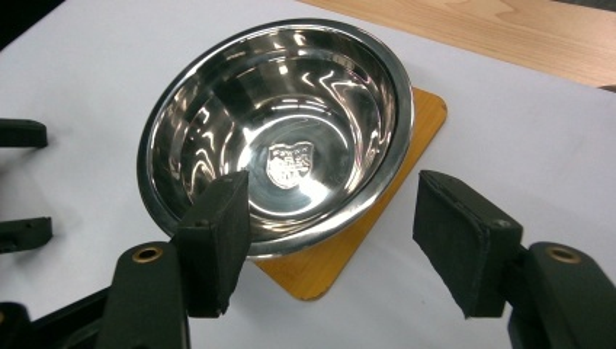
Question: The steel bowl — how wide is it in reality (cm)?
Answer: 13.2

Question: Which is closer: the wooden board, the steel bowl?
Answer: wooden board

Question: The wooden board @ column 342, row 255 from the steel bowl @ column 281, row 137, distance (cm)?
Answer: 8.2

